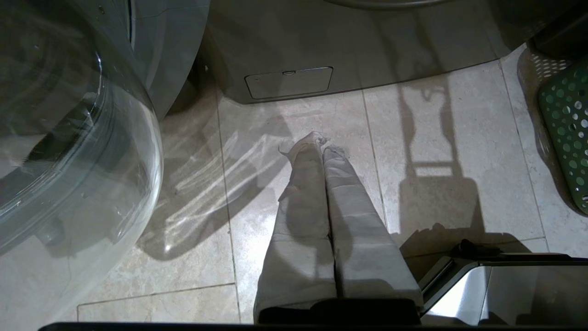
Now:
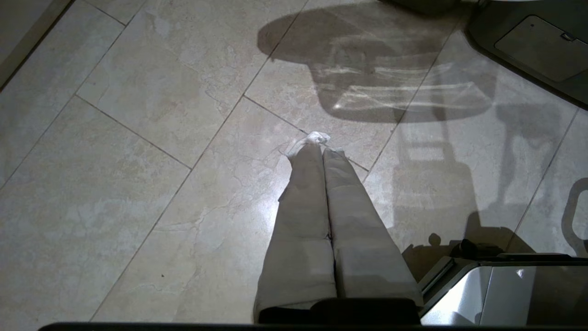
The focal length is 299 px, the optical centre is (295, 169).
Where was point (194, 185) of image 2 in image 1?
[113, 295]
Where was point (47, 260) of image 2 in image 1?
out of view
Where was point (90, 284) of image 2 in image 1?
out of view
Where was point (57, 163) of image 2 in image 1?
out of view
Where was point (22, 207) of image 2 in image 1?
out of view
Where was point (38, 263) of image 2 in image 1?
out of view
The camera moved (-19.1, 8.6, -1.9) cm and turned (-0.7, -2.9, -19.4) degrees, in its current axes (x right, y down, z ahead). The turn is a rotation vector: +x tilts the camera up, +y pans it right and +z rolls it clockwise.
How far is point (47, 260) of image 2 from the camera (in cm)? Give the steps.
Same point in image 1: out of view, so can't triangulate
Depth ≈ 63.4 cm
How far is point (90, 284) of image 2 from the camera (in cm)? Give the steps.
Same point in image 1: out of view, so can't triangulate
Depth ≈ 62.7 cm
